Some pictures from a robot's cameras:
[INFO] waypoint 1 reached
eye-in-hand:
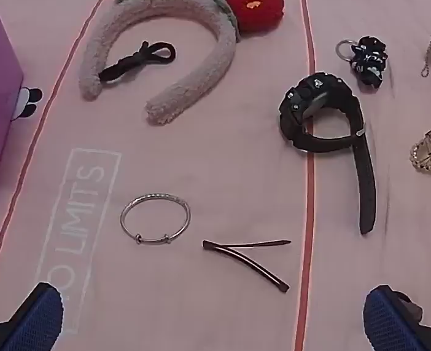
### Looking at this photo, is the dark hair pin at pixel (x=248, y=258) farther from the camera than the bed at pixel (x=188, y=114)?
No

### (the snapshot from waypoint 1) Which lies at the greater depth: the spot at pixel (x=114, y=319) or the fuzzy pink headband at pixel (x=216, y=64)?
The more distant is the fuzzy pink headband at pixel (x=216, y=64).

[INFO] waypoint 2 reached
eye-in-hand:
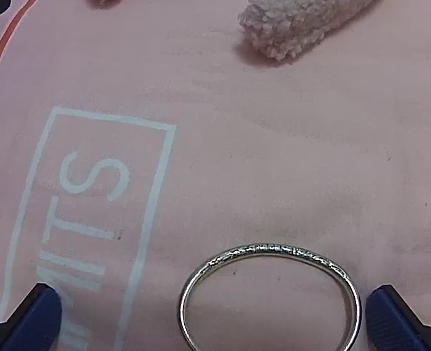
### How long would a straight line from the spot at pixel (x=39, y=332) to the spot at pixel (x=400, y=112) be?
About 5.4 inches, straight-line.

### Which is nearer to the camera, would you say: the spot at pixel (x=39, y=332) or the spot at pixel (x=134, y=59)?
The spot at pixel (x=39, y=332) is closer to the camera.

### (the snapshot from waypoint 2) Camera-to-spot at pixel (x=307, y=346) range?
3.7 inches, roughly.

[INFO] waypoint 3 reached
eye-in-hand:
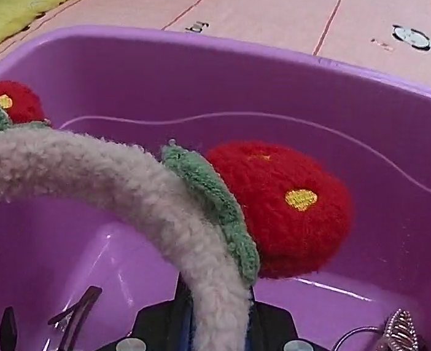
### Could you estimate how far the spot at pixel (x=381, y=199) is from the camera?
9.3 inches, roughly.

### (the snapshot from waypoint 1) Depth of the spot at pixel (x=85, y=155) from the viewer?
That's 12.5 inches.

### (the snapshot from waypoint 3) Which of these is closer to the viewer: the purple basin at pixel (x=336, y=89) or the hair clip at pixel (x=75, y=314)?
The closer one is the purple basin.

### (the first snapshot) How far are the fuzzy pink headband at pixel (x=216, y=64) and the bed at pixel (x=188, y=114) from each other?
Estimated: 2.0 inches.

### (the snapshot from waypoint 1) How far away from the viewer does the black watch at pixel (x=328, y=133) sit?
Somewhere near 12.5 inches.

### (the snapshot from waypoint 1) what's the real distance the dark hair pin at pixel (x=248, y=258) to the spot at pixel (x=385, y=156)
About 5.9 inches apart.

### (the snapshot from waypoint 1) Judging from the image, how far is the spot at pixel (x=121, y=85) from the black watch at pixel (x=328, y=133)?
Roughly 7.8 inches in a straight line.

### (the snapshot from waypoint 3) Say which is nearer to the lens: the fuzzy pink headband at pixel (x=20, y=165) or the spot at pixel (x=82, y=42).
The fuzzy pink headband at pixel (x=20, y=165) is the nearer one.

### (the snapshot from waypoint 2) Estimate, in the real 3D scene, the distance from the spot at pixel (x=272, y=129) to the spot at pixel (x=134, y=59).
Close to 2.3 inches.

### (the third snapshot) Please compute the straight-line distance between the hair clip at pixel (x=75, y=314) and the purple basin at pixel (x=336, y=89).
The distance is about 10.1 inches.

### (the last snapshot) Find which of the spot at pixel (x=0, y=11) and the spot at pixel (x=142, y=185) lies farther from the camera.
The spot at pixel (x=0, y=11) is further.

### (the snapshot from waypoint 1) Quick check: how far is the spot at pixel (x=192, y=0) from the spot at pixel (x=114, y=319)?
Close to 12.4 inches.

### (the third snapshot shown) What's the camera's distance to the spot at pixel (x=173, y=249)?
Approximately 3.9 inches.

